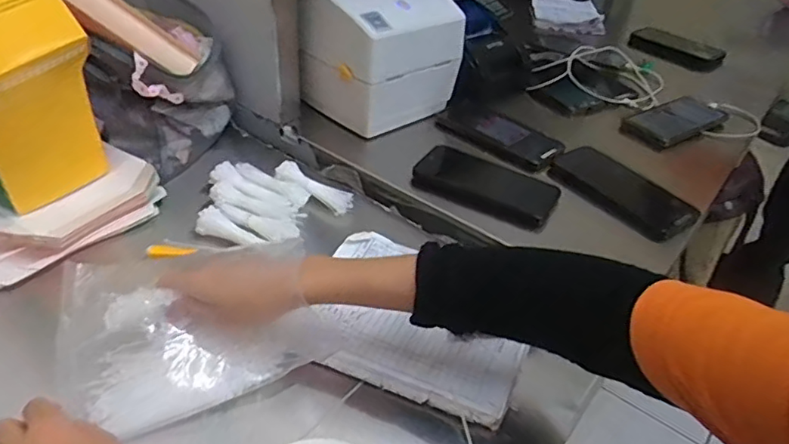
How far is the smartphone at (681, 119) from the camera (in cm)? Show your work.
Edge pixels: (620, 130), (729, 115)
Physical size across the line of sight ≈ 15.9 cm
Apparent size = √((729 - 620)² + (130 - 115)²) = 110 px
Focal length ≈ 560 px
Distance = focal length × physical size / apparent size = 560 × 15.9 / 110 = 80.9 cm
